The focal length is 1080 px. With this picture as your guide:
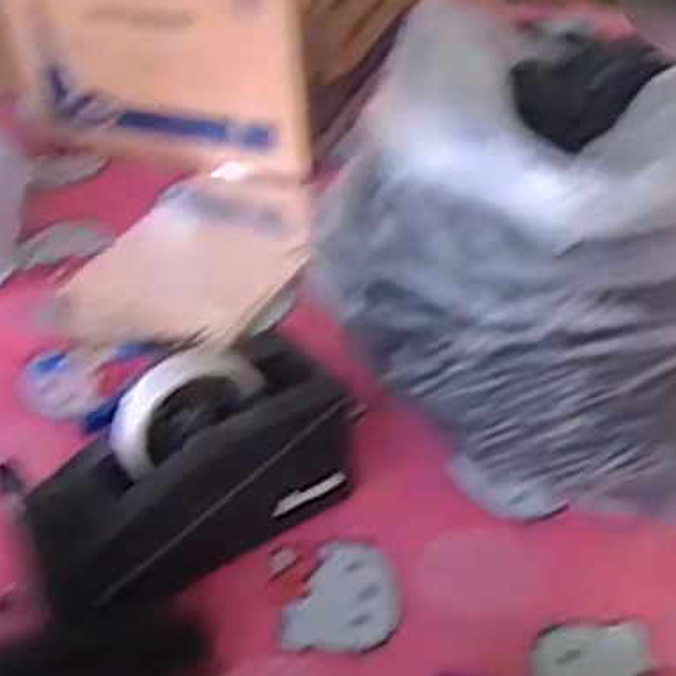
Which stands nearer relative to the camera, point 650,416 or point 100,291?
point 650,416

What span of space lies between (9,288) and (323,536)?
0.376 meters

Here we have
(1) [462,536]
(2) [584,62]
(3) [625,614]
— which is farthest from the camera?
(2) [584,62]

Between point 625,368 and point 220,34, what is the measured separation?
484 millimetres

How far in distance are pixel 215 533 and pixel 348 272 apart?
0.188m

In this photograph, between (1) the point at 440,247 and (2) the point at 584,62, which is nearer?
(1) the point at 440,247

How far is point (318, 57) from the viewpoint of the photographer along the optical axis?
3.153 ft

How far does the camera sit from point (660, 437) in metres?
0.625

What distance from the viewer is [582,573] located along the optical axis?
617 millimetres

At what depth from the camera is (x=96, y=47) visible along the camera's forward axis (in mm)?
998

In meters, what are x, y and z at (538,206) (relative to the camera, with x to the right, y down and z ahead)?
(0.108, -0.070, 0.587)

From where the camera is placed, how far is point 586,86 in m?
0.688

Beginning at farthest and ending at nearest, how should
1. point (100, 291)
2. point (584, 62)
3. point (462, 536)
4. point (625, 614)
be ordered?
point (100, 291) → point (584, 62) → point (462, 536) → point (625, 614)

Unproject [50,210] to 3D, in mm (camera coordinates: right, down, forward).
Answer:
(-248, -110, 940)

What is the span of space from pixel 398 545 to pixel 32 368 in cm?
31.3

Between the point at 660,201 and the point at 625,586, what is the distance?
215 mm

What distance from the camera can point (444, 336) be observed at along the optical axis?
0.645m

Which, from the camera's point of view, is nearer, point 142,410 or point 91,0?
point 142,410

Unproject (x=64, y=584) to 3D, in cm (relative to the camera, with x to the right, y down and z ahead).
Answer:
(-14.5, 13.1, 56.6)

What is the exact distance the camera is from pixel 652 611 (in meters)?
0.591

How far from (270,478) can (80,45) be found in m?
0.551

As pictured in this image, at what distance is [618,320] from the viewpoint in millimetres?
625

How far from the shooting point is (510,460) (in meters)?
0.656
